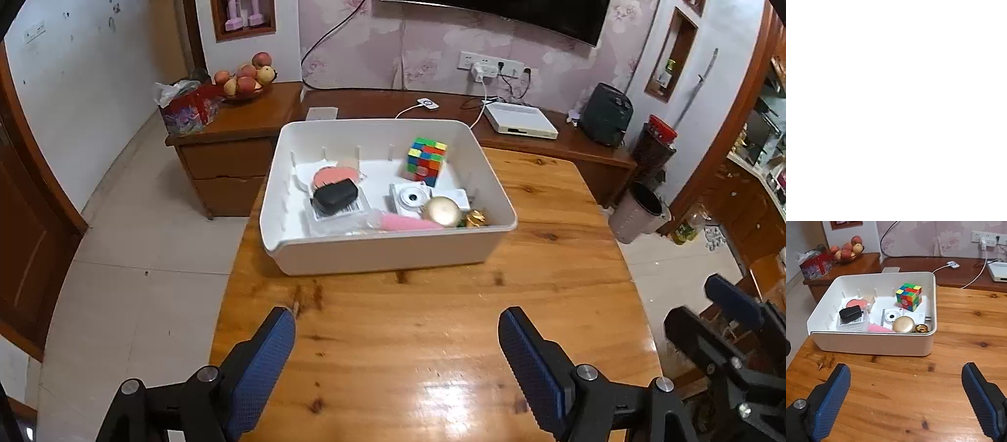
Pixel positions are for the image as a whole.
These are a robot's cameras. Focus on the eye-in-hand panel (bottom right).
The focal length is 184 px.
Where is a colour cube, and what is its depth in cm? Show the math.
Location: (909, 297)
Edges: (905, 309), (911, 283)
Apparent span = √((911 - 905)² + (309 - 283)²) = 27 px
True span ≈ 7.6 cm
Depth = focal length · true span / apparent span = 184 · 7.6 / 27 = 51.8 cm
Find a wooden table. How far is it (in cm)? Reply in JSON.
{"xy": [922, 398], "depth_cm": 34.0}
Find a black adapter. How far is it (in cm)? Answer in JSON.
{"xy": [851, 314], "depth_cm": 46.2}
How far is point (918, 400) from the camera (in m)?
0.338
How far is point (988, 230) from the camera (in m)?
1.179
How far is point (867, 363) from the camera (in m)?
0.413
